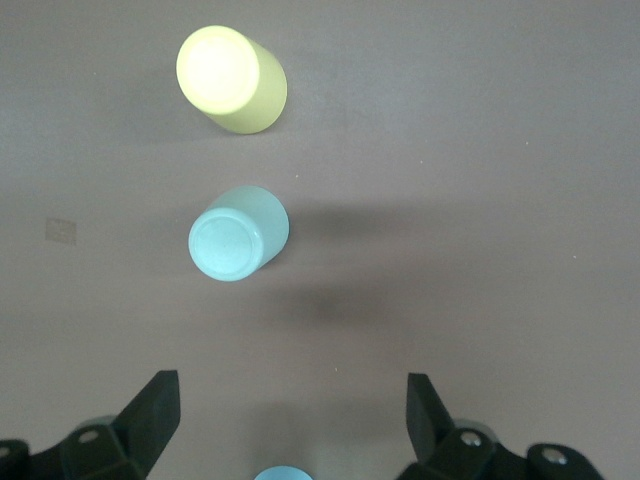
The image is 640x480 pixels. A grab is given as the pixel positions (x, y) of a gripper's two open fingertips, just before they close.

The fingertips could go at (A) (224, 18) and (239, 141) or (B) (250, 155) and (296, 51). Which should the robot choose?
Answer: A

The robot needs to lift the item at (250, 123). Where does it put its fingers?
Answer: [[209, 130], [263, 35]]

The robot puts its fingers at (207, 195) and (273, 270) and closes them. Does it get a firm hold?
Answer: Yes

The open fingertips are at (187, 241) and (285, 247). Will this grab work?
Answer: Yes

